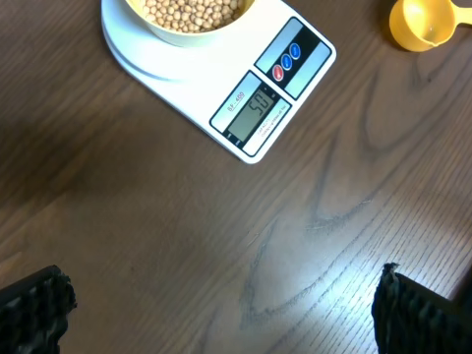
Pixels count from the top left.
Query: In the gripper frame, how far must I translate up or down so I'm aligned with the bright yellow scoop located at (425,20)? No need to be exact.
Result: Up by 7 cm
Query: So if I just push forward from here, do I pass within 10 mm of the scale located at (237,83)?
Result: Nope
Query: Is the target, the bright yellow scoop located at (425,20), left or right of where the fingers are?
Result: Right
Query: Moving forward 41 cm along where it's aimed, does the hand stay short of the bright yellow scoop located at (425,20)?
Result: Nope
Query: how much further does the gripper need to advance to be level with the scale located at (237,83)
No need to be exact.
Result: 24 cm
